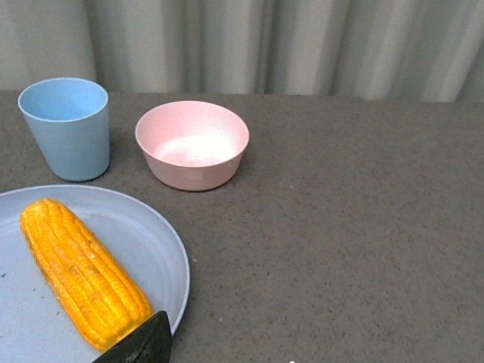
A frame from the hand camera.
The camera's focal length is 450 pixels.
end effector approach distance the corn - 16.8 cm
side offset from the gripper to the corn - Left 15.5 cm
